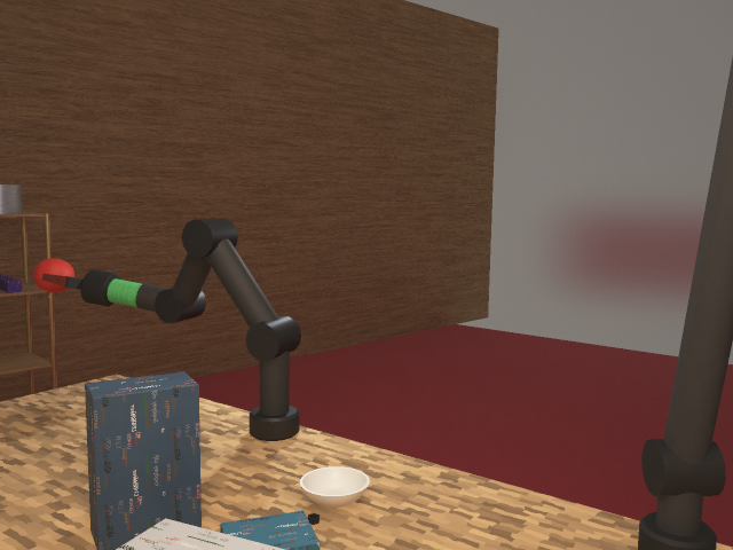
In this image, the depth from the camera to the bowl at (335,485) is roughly 87 cm.
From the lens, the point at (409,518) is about 79 cm away.
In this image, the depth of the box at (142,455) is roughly 72 cm.
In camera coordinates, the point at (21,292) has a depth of 235 cm.
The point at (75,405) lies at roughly 119 cm from the camera.
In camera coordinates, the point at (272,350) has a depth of 101 cm.
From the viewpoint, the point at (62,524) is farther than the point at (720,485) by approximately 11 cm.
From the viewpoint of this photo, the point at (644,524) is 71 cm away.
